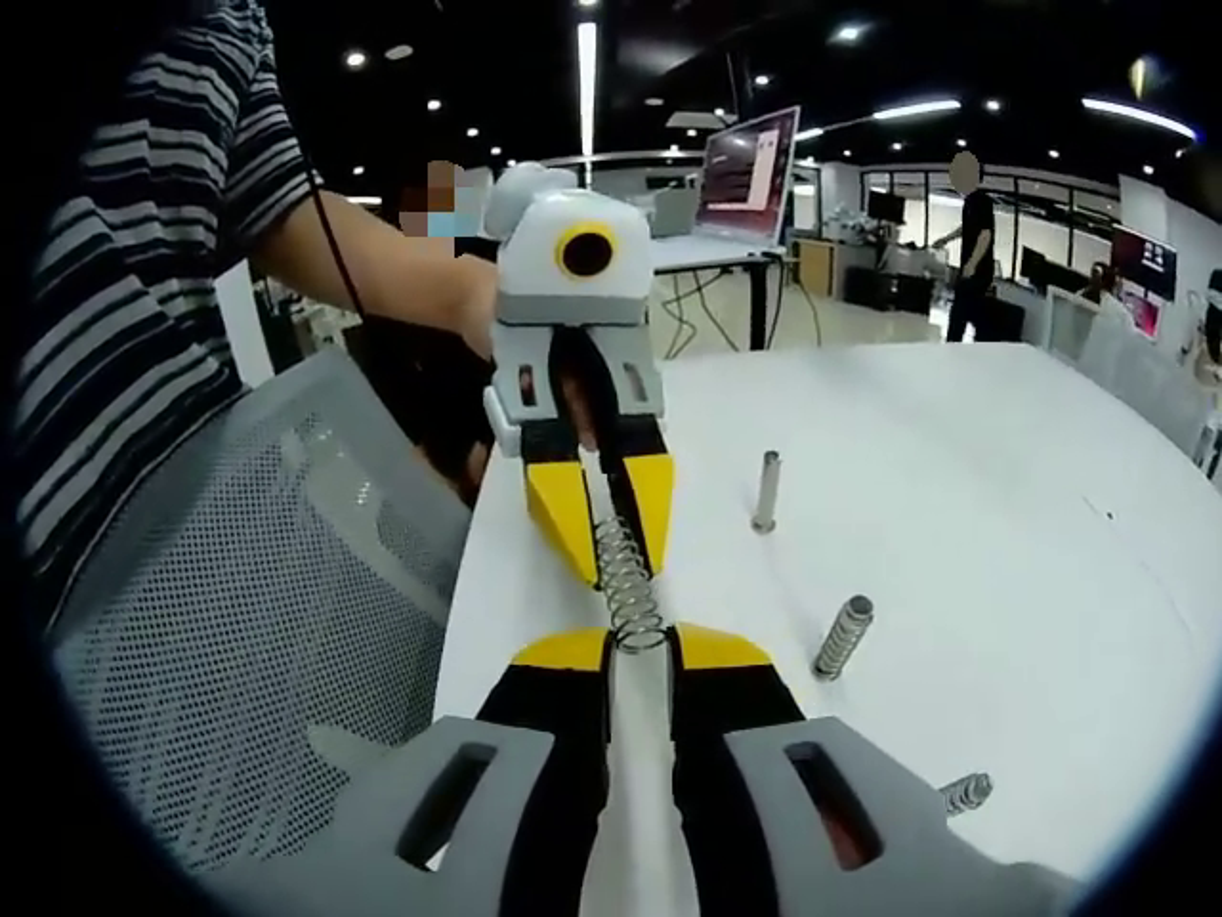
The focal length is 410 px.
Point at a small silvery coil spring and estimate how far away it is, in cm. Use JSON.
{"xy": [638, 629], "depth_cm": 12.1}
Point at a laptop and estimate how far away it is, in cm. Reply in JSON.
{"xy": [749, 157], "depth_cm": 54.4}
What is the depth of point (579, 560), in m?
0.14
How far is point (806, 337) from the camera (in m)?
3.00
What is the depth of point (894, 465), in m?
0.31
